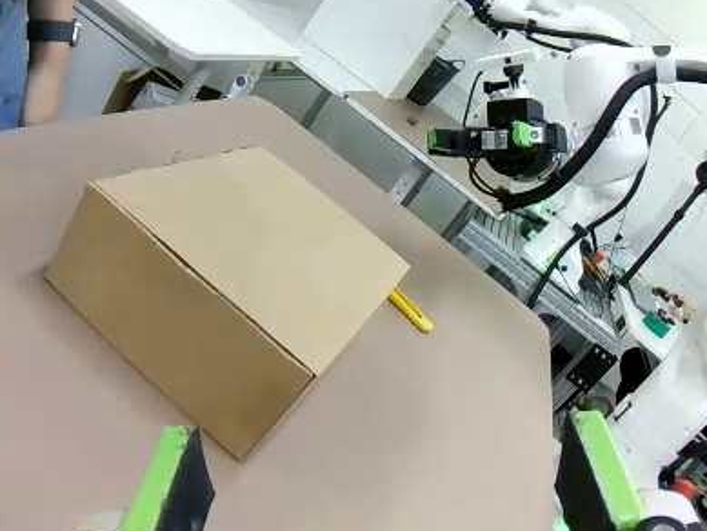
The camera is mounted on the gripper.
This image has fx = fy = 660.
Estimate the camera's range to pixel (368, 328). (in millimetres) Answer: 639 mm
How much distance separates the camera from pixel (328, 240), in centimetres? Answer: 51.1 cm
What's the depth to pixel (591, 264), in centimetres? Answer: 210.3 cm
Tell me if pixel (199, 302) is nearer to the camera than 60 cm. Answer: yes
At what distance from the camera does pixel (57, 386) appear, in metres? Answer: 0.348 m
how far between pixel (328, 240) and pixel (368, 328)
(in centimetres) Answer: 15.4 cm
